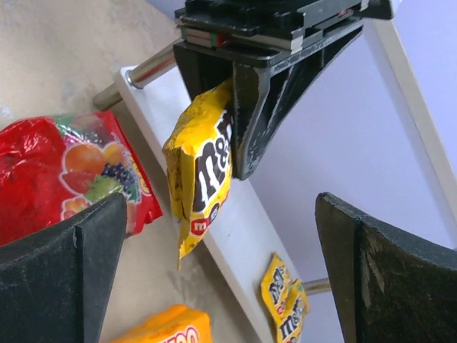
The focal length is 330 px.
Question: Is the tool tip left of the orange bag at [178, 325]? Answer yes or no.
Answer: No.

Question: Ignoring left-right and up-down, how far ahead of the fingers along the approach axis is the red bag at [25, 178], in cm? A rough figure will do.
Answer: Approx. 8 cm.

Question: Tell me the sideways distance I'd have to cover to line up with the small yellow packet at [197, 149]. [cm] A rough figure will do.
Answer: 1 cm to the left.

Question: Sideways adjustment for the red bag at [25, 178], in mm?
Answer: 166 mm to the left.

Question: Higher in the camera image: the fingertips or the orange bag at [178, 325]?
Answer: The fingertips.

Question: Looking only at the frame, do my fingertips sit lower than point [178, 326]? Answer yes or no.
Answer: No.

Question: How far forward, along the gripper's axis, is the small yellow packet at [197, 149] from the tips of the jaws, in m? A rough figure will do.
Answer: Approx. 0.02 m.

